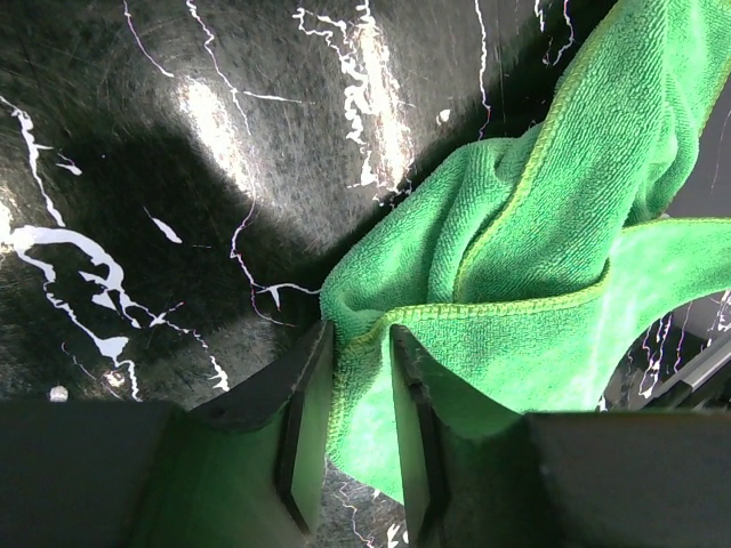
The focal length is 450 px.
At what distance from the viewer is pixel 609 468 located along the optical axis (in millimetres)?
32

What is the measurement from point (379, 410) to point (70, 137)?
0.127m

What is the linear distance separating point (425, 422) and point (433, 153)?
117mm

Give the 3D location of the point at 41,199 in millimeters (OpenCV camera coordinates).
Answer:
(-82, -20, 111)

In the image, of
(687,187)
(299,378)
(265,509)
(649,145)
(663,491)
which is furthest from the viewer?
(687,187)

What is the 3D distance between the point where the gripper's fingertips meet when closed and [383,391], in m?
0.025

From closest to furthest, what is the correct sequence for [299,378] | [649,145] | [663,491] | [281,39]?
[663,491]
[299,378]
[281,39]
[649,145]

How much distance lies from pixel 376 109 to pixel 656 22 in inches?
3.93

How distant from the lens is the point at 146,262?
0.129 m

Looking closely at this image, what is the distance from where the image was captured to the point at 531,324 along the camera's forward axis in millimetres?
166

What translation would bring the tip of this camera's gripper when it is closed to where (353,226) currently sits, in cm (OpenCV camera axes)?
(-0.3, -3.8, 1.1)

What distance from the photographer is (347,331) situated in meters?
0.151

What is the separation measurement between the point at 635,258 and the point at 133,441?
24.0cm

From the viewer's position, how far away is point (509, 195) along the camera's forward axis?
0.160 meters

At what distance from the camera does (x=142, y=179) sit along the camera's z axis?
12.1 cm

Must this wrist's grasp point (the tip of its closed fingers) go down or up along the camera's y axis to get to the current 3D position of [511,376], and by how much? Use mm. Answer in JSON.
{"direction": "down", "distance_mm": 21}

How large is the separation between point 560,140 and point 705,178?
0.186 m

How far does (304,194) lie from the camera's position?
0.146 metres

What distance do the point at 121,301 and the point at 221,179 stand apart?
0.152ft

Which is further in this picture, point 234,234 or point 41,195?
point 234,234

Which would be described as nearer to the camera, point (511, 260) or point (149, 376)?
point (149, 376)

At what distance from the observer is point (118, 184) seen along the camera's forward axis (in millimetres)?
118

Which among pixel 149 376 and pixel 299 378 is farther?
pixel 149 376

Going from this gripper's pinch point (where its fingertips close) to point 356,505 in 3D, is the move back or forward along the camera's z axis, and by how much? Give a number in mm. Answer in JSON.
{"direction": "forward", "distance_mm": 76}

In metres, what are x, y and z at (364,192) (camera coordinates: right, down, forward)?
(-0.001, -0.030, 0.157)

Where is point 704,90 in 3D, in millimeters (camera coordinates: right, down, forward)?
(168, -93, 219)

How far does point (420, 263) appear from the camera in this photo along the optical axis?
6.53 inches
